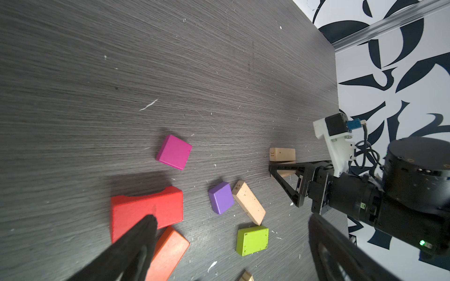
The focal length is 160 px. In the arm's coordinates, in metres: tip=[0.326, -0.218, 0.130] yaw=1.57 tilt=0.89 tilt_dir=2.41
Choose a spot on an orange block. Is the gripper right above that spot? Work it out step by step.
Orange block: pixel (172, 245)
Going straight down, the gripper lands at: (174, 198)
Offset right in the picture: about 0.006 m
Offset up in the picture: about -0.049 m
Picture right, in the arm's axes = (cos(yaw), sin(yaw)) = (cos(1.57), sin(1.57)) = (0.001, 1.000)
Picture up, in the arm's axes = (-sin(yaw), cos(yaw)) = (-1.000, 0.001)
Move = offset right * picture right + offset up * picture up = 0.006 * (0.001, 1.000) + (-0.049) * (-1.000, 0.001) = (0.049, 0.006) m
Goal = tip + move = (0.326, -0.218) + (0.049, 0.006) = (0.375, -0.212) m
Distance to move = sqrt(0.049^2 + 0.006^2) = 0.049 m
Lined up (within 0.02 m)? 0.049 >= 0.02, so no
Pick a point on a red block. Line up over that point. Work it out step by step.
Red block: pixel (163, 204)
Going straight down, the gripper lands at: (174, 198)
Offset right in the picture: about -0.011 m
Offset up in the picture: about -0.004 m
Picture right, in the arm's axes = (cos(yaw), sin(yaw)) = (cos(1.57), sin(1.57)) = (0.001, 1.000)
Picture up, in the arm's axes = (-sin(yaw), cos(yaw)) = (-1.000, 0.001)
Move = offset right * picture right + offset up * picture up = -0.011 * (0.001, 1.000) + (-0.004) * (-1.000, 0.001) = (0.004, -0.011) m
Goal = tip + move = (0.326, -0.218) + (0.004, -0.011) = (0.330, -0.229) m
Distance to move = sqrt(0.004^2 + (-0.011)^2) = 0.012 m
Lined up to begin with (within 0.02 m)? 0.012 < 0.02, so yes
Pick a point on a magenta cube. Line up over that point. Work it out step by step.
Magenta cube: pixel (175, 148)
Going straight down, the gripper lands at: (174, 198)
Offset right in the picture: about 0.004 m
Offset up in the picture: about 0.048 m
Picture right, in the arm's axes = (cos(yaw), sin(yaw)) = (cos(1.57), sin(1.57)) = (0.001, 1.000)
Picture up, in the arm's axes = (-sin(yaw), cos(yaw)) = (-1.000, 0.001)
Move = offset right * picture right + offset up * picture up = 0.004 * (0.001, 1.000) + 0.048 * (-1.000, 0.001) = (-0.048, 0.004) m
Goal = tip + move = (0.326, -0.218) + (-0.048, 0.004) = (0.278, -0.214) m
Distance to move = sqrt((-0.048)^2 + 0.004^2) = 0.048 m
Lined up to begin with (within 0.02 m)? 0.048 >= 0.02, so no
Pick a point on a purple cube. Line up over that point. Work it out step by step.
Purple cube: pixel (221, 196)
Going straight down, the gripper lands at: (174, 198)
Offset right in the picture: about 0.071 m
Offset up in the picture: about -0.010 m
Picture right, in the arm's axes = (cos(yaw), sin(yaw)) = (cos(1.57), sin(1.57)) = (0.001, 1.000)
Picture up, in the arm's axes = (-sin(yaw), cos(yaw)) = (-1.000, 0.001)
Move = offset right * picture right + offset up * picture up = 0.071 * (0.001, 1.000) + (-0.010) * (-1.000, 0.001) = (0.010, 0.071) m
Goal = tip + move = (0.326, -0.218) + (0.010, 0.071) = (0.336, -0.147) m
Distance to move = sqrt(0.010^2 + 0.071^2) = 0.072 m
Lined up to begin with (within 0.02 m)? 0.072 >= 0.02, so no
